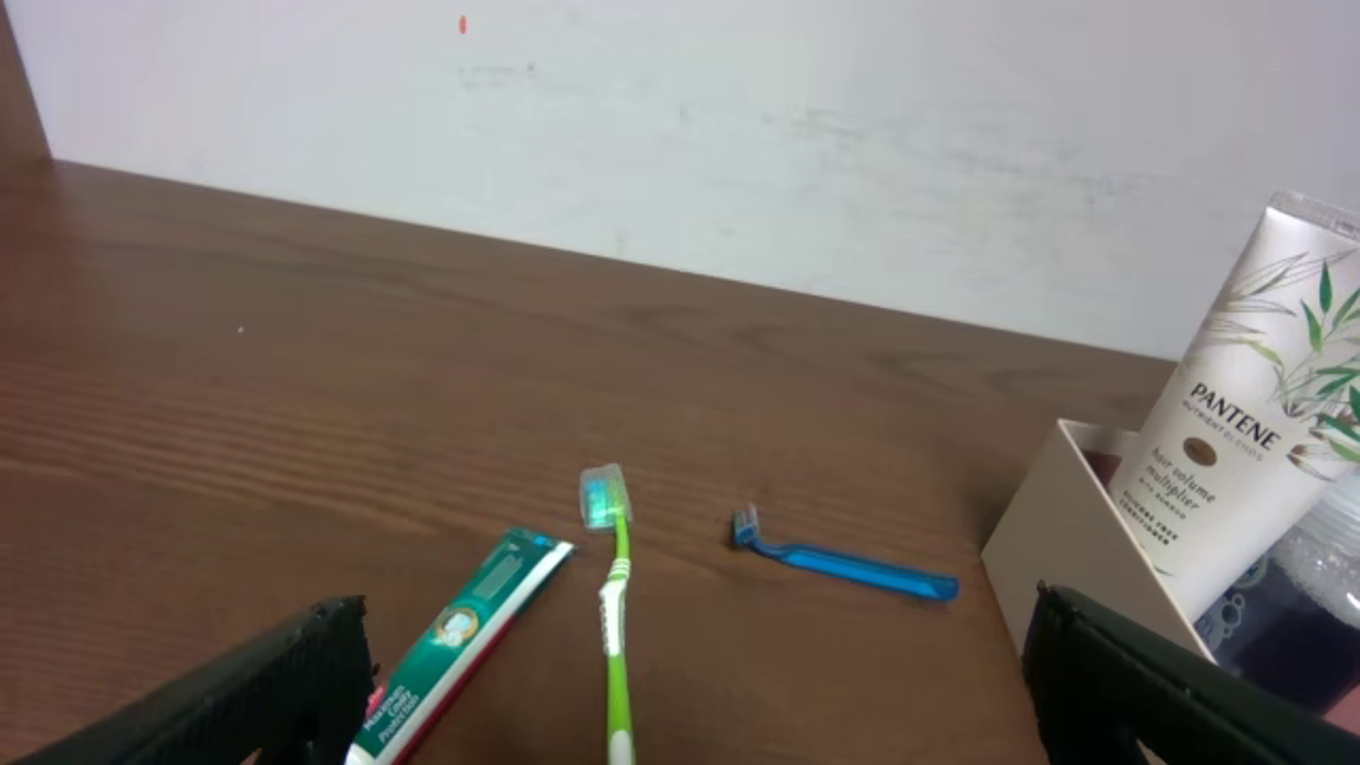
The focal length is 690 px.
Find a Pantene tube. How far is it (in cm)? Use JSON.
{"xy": [1248, 438], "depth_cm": 22.7}
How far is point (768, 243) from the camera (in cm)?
59.9
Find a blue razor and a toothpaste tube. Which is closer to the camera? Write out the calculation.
Blue razor: at (872, 572), depth ≈ 33.4 cm
Toothpaste tube: at (409, 702), depth ≈ 22.8 cm
Compare the depths: 22.8 < 33.4
Answer: toothpaste tube
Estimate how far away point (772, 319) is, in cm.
57.0
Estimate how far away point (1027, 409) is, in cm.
51.5
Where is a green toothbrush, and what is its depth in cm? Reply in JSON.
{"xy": [606, 511], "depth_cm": 33.4}
